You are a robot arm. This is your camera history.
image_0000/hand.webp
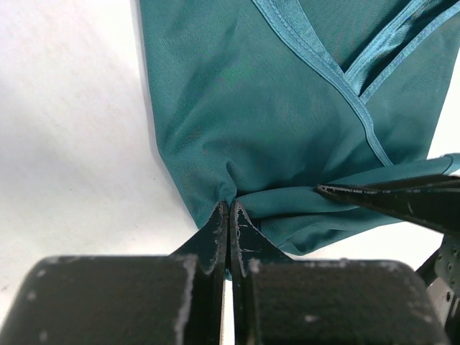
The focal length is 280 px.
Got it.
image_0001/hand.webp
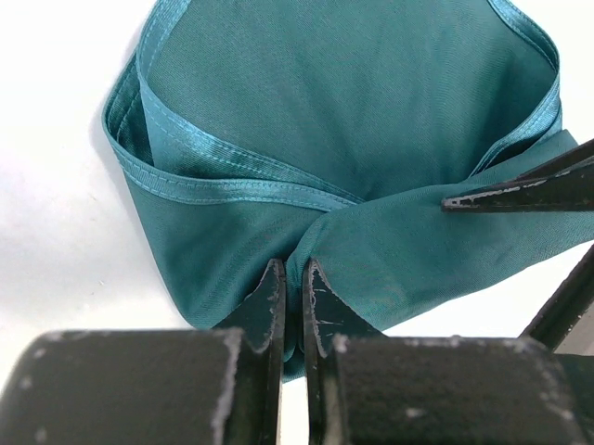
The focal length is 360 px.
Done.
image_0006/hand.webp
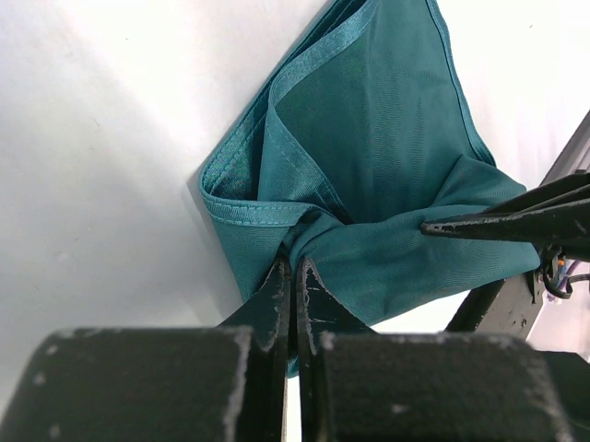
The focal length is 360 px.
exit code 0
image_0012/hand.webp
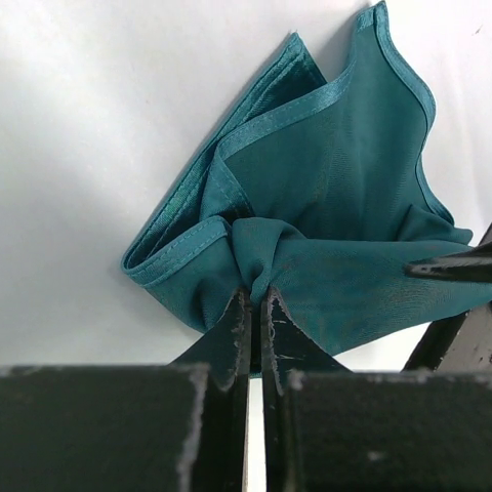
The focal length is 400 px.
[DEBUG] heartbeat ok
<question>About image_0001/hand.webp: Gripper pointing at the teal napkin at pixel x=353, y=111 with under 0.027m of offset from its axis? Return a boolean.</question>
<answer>False</answer>
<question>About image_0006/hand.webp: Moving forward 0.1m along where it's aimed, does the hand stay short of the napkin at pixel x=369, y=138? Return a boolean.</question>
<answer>False</answer>
